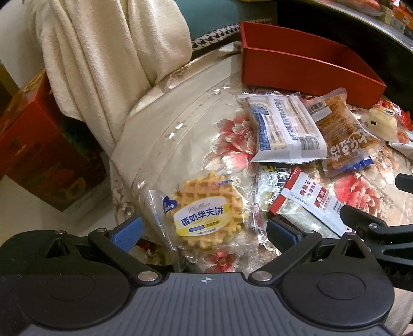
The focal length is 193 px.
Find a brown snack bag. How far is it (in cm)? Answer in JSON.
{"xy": [343, 132], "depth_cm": 19.0}
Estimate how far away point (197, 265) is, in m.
0.19
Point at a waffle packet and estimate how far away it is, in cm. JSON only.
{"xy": [206, 215], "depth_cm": 18.4}
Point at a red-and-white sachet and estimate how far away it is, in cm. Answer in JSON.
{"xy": [307, 204], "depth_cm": 17.8}
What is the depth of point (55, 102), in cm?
23.7
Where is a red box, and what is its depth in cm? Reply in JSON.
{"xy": [304, 70], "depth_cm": 24.5}
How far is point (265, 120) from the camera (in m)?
0.23
